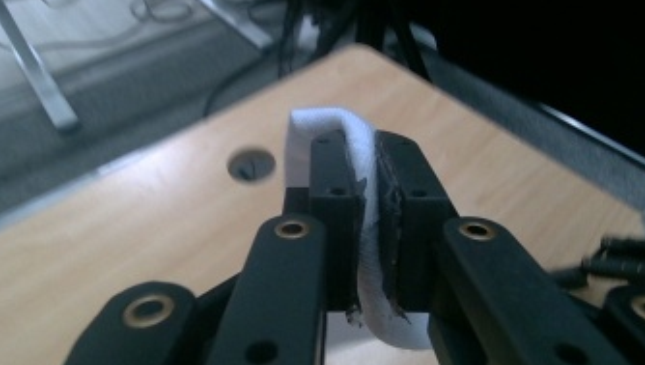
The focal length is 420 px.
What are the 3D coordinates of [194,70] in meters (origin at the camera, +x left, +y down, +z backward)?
(0.459, -0.401, -1.504)

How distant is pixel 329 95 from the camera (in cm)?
50.0

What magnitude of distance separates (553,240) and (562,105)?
0.924 metres

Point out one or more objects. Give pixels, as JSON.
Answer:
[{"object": "sock", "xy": [329, 124]}]

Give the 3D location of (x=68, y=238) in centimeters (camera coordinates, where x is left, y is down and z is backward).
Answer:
(21.7, 4.8, -36.1)

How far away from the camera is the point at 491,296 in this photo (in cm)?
6.0

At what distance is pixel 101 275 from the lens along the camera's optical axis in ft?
1.121

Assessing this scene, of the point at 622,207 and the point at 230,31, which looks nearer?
the point at 622,207

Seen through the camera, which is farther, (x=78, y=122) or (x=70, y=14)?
(x=70, y=14)

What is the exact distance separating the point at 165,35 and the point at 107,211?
1449 mm

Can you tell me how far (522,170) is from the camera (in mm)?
437

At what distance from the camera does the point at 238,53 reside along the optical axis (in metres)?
1.587

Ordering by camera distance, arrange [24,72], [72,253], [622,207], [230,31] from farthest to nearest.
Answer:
1. [230,31]
2. [24,72]
3. [622,207]
4. [72,253]

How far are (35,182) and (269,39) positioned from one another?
90.8 centimetres

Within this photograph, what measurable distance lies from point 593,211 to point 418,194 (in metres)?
0.410

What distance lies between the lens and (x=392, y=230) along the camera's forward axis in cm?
8.8

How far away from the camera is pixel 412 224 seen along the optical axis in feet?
0.274

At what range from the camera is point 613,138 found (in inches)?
43.23
